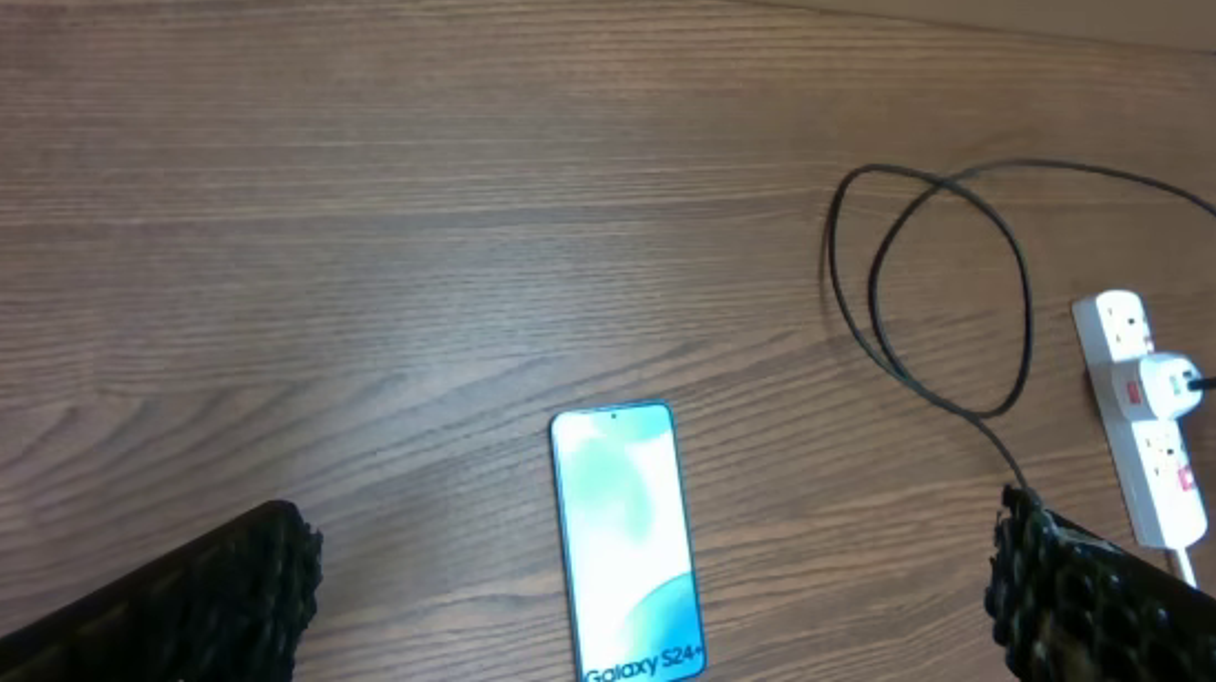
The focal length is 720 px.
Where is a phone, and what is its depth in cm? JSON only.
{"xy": [632, 585], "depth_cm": 41.2}
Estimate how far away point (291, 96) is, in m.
0.411
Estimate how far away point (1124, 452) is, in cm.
58.2
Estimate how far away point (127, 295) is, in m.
0.358
